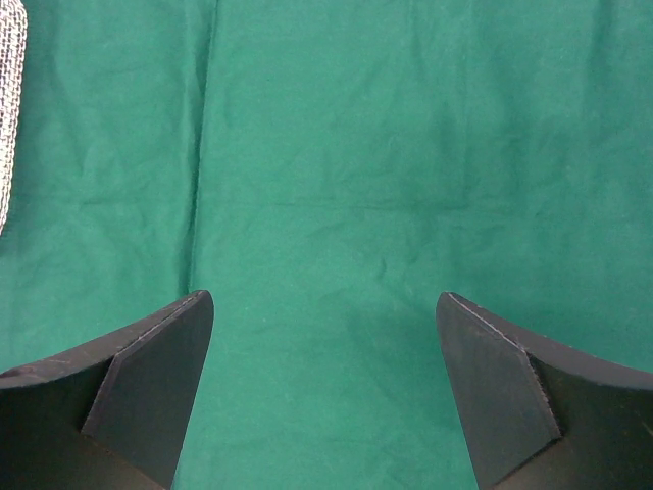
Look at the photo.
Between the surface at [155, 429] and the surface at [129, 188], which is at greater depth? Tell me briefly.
The surface at [129, 188] is the farther one.
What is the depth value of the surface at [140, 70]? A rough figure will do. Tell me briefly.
Depth: 353 mm.
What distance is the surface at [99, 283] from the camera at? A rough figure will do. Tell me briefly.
Estimated at 353 mm.
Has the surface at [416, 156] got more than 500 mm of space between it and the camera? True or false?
false
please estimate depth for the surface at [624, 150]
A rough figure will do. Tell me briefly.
I'd estimate 281 mm.
